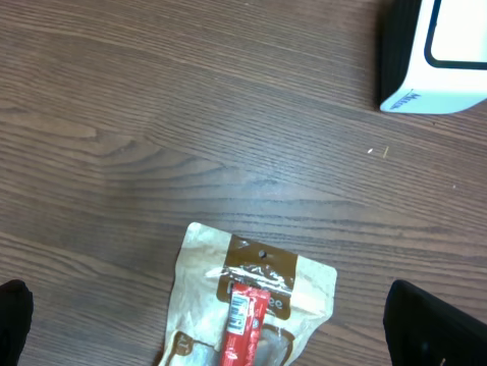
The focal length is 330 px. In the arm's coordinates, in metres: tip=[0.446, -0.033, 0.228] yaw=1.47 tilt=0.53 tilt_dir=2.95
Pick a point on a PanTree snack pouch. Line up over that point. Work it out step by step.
PanTree snack pouch: at (223, 260)
Spot straight below the gripper: (188, 234)
Offset right in the picture ≈ 0.035 m
Offset up in the picture ≈ -0.024 m
Picture right, in the arm's axes = (cos(yaw), sin(yaw)) = (cos(1.47), sin(1.47)) = (0.101, 0.995)
Picture up, in the arm's axes = (-sin(yaw), cos(yaw)) = (-0.995, 0.101)
Move = offset right * picture right + offset up * picture up = 0.035 * (0.101, 0.995) + (-0.024) * (-0.995, 0.101) = (0.027, 0.032) m
Target = tip + move = (0.446, -0.033) + (0.027, 0.032) = (0.473, -0.001) m
Distance to move = sqrt(0.027^2 + 0.032^2) = 0.042 m
Lined up already (within 0.02 m)? 0.042 >= 0.02, so no
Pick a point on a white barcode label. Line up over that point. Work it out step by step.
White barcode label: at (238, 308)
Spot straight below the gripper: (188, 234)
Offset right in the picture ≈ 0.047 m
Offset up in the picture ≈ -0.065 m
Picture right, in the arm's axes = (cos(yaw), sin(yaw)) = (cos(1.47), sin(1.47)) = (0.101, 0.995)
Picture up, in the arm's axes = (-sin(yaw), cos(yaw)) = (-0.995, 0.101)
Move = offset right * picture right + offset up * picture up = 0.047 * (0.101, 0.995) + (-0.065) * (-0.995, 0.101) = (0.069, 0.040) m
Target = tip + move = (0.446, -0.033) + (0.069, 0.040) = (0.515, 0.007) m
Distance to move = sqrt(0.069^2 + 0.040^2) = 0.080 m
Lined up already (within 0.02 m)? 0.080 >= 0.02, so no
